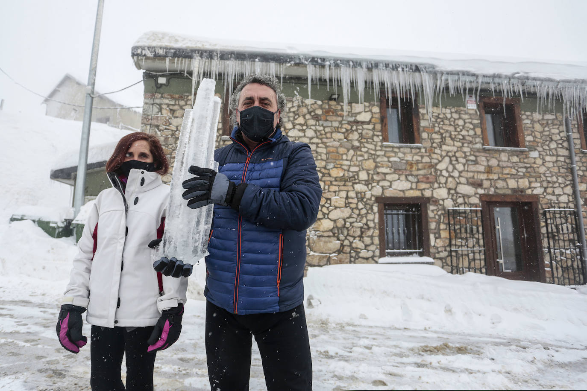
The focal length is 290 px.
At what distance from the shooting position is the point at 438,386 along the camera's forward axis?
2.20 metres

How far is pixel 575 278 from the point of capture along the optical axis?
6.66 m

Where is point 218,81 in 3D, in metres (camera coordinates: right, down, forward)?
(-1.66, -2.53, 6.49)

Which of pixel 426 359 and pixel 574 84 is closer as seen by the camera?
pixel 426 359

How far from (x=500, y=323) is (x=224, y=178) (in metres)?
4.61

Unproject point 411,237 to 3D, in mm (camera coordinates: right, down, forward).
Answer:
(2696, 964, 6723)

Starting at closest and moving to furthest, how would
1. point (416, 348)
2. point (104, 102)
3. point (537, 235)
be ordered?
1. point (416, 348)
2. point (537, 235)
3. point (104, 102)

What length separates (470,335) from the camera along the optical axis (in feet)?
12.0

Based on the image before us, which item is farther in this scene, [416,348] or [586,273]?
[586,273]

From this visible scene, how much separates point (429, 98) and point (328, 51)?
262 cm

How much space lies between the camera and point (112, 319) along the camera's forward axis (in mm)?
1401

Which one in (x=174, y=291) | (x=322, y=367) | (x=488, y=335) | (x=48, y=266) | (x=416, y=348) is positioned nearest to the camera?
(x=174, y=291)

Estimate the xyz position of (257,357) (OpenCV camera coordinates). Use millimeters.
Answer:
(-336, 1524, 2766)

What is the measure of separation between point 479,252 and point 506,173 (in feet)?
6.71

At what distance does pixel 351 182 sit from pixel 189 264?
5582 mm

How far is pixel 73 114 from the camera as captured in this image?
92.6ft

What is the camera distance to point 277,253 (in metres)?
1.23

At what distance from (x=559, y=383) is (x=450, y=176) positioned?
509cm

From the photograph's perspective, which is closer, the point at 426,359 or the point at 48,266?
the point at 426,359

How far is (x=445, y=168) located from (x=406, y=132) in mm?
1256

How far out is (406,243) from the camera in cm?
669

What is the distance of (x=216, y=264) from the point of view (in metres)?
1.29

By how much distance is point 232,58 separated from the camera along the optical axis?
616 cm
